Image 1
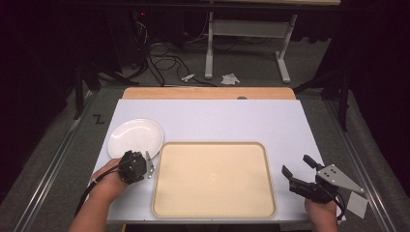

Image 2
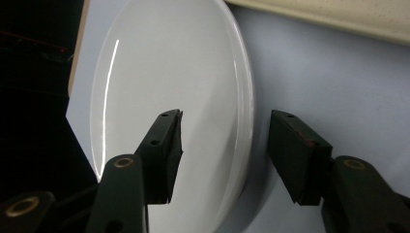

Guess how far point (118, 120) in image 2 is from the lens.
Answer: Around 8 inches
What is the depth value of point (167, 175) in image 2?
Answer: Around 3 inches
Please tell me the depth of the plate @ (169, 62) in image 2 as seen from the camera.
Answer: Around 6 inches
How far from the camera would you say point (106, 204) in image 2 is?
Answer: Around 2 inches
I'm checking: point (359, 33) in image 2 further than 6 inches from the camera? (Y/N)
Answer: N
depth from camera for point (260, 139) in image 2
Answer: Around 5 inches
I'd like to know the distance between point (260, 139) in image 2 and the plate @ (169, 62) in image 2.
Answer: Around 4 inches
